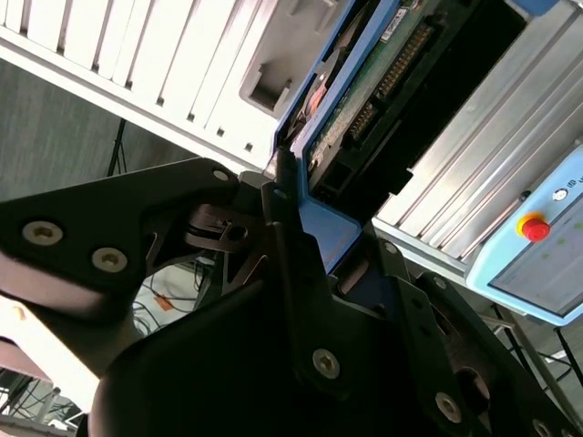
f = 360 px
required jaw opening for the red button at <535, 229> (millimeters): 32
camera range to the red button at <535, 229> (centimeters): 44.6
